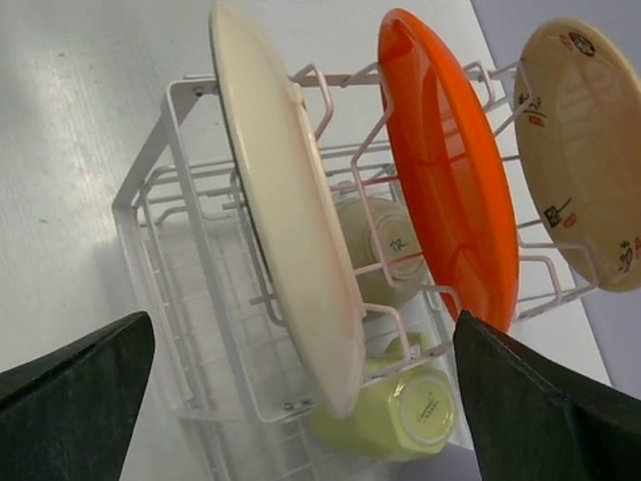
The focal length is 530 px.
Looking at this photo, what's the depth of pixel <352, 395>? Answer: Around 17.4 centimeters.
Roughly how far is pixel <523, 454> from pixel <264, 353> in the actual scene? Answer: Around 39.9 centimeters.
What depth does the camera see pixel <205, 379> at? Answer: Around 45.2 centimeters.
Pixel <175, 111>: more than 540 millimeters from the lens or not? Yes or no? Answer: No.
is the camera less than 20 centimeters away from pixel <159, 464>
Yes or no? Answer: No.
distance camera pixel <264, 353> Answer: Around 48.1 centimeters.
